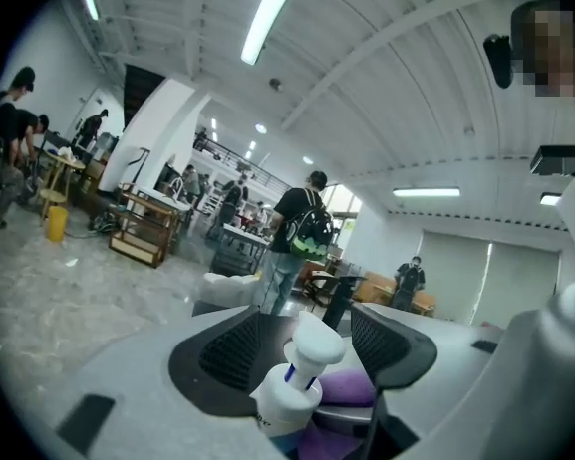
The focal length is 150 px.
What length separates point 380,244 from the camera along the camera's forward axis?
406.5 cm

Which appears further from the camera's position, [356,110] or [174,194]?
[174,194]

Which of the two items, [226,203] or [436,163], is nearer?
[436,163]

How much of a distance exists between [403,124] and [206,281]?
9.606ft

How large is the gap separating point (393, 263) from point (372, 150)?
303.8 centimetres

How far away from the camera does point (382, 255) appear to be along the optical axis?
3.88 metres

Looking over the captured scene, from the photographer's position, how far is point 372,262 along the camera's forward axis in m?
4.08

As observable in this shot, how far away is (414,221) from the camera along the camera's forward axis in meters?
3.34

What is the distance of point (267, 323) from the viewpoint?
0.35 metres

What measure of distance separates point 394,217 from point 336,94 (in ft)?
12.60

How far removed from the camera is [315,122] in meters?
2.21

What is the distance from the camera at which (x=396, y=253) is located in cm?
353.7

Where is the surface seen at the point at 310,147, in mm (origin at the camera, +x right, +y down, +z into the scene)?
(433, -1660, 2799)

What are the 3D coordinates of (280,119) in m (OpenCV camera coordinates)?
(-0.169, -2.023, 2.439)

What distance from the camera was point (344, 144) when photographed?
240.1 centimetres

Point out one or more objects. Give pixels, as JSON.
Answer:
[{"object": "soap dispenser", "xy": [291, 386]}]

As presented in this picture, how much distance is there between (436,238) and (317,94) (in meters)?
4.12

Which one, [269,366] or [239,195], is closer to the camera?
[269,366]
